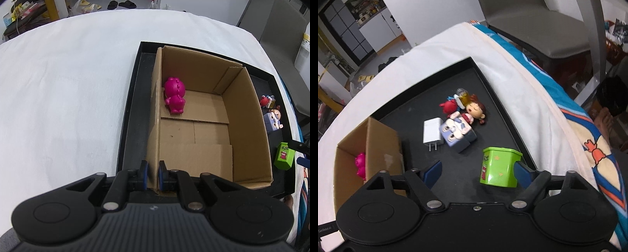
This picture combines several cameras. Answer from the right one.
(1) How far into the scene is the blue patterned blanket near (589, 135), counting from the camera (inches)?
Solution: about 7.1 in
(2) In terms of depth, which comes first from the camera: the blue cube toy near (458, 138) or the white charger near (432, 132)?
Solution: the blue cube toy
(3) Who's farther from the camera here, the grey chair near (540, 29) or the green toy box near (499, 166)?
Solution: the grey chair
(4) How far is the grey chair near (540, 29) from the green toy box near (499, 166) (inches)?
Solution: about 20.2 in
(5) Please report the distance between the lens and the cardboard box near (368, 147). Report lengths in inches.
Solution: about 6.7 in
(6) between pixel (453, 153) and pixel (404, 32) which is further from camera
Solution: pixel (404, 32)
